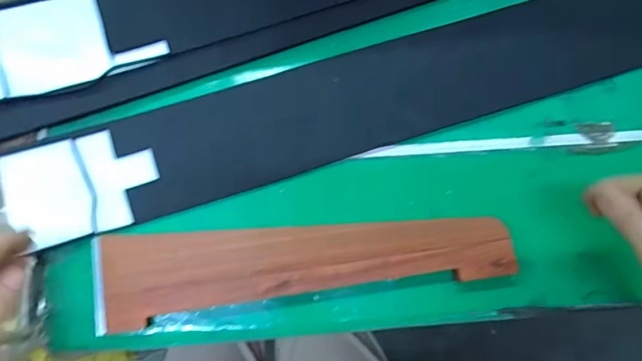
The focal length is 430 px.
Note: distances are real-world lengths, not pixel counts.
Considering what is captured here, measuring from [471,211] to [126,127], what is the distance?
323 millimetres

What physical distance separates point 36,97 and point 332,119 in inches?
10.59

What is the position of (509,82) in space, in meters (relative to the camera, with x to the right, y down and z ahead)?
(0.179, -0.093, 0.434)

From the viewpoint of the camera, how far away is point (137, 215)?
1.198ft

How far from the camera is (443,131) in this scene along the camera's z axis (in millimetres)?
422

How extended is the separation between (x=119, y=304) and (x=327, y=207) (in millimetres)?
195

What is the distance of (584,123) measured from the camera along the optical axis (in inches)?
17.12

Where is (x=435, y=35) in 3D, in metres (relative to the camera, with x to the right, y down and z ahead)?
(0.110, -0.142, 0.439)

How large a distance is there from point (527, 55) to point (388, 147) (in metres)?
0.168

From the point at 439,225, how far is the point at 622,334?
0.904 meters

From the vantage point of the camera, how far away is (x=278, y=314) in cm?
36.5

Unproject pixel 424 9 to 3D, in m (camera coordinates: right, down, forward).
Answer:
(0.100, -0.169, 0.442)

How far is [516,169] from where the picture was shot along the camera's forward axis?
0.421m

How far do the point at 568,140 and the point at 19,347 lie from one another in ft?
1.685

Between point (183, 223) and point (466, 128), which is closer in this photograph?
point (183, 223)

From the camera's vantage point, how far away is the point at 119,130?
0.377 m

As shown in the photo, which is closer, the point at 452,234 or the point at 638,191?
the point at 638,191

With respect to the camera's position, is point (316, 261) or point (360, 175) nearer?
point (316, 261)

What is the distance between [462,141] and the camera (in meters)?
0.423

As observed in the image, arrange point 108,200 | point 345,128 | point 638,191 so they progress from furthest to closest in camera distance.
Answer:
1. point 345,128
2. point 108,200
3. point 638,191

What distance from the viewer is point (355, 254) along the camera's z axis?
366 mm

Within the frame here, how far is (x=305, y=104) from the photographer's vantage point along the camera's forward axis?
1.372ft

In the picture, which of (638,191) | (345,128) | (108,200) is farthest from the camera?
(345,128)
